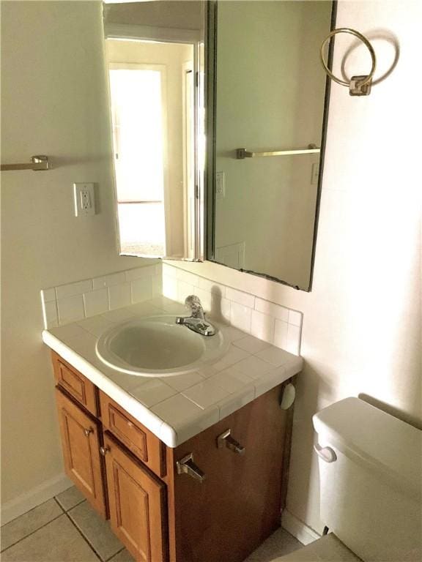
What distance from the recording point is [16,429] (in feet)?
5.24

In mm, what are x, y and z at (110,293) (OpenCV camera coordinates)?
(-416, 53, 1731)

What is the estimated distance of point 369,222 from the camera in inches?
43.6

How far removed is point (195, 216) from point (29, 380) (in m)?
0.88

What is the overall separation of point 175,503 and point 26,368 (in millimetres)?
777

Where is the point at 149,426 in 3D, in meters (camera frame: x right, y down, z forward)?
(-0.16, 0.39, 1.12)

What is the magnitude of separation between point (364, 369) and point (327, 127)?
689mm

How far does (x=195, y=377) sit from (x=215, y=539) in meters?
0.53

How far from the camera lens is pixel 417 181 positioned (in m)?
0.99

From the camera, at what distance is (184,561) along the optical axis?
1241 mm

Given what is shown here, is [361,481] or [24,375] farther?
[24,375]

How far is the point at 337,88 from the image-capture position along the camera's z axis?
1101 millimetres

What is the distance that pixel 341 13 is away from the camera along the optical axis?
1051mm

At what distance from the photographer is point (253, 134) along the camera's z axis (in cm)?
152

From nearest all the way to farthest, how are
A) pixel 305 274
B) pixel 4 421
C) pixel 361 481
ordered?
pixel 361 481 < pixel 305 274 < pixel 4 421

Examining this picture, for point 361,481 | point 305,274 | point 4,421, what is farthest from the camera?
point 4,421

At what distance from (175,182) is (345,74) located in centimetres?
73

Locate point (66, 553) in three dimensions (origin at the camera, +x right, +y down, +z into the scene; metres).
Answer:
(-0.53, 1.01, 1.55)

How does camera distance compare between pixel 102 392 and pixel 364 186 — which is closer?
pixel 364 186

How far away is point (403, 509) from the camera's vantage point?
3.24 feet

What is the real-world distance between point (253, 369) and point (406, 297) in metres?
0.50

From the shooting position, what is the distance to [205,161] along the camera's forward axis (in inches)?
60.9

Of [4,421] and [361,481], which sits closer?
[361,481]
